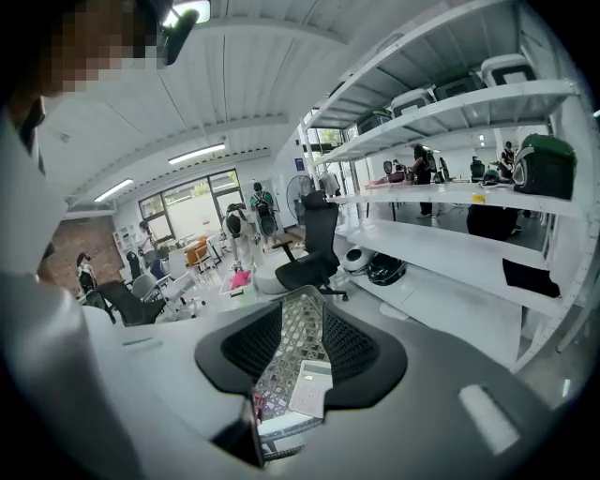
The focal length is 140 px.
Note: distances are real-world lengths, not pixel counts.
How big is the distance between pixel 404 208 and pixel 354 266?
9.229 ft

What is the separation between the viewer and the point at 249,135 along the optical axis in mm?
2922

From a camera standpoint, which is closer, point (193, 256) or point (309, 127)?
point (309, 127)

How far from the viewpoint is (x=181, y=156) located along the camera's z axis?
6.656ft

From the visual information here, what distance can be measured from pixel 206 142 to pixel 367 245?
366.6 cm

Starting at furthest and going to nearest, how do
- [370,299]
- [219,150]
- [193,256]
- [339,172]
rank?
1. [339,172]
2. [219,150]
3. [193,256]
4. [370,299]

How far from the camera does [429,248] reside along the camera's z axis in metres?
0.774

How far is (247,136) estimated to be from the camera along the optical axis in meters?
2.923

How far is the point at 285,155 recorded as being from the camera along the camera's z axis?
4.384 m

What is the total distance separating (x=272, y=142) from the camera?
3.605 m

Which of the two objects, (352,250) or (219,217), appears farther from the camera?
(219,217)

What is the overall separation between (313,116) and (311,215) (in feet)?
3.257

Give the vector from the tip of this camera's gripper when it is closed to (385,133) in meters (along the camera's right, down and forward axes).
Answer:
(0.509, -0.649, 0.553)

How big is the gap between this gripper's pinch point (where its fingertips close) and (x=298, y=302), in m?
0.632

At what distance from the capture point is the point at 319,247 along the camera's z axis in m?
1.350

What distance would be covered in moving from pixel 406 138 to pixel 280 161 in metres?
4.163

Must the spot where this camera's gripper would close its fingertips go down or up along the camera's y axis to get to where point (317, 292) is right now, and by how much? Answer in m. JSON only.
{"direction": "down", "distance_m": 0.243}

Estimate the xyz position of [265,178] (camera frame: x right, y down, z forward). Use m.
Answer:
(-1.134, -1.774, 4.280)

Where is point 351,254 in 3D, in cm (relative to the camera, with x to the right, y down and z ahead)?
(56.4, 23.3, 153.8)

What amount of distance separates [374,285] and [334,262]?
461 mm

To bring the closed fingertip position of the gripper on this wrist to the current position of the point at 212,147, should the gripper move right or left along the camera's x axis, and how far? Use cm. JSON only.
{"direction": "left", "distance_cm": 172.1}

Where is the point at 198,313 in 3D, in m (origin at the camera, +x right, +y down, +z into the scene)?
(-1.409, 1.092, 1.531)

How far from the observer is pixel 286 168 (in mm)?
4465

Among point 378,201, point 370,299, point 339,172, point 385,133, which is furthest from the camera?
point 339,172

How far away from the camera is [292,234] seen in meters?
3.939

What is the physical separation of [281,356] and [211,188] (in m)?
4.837
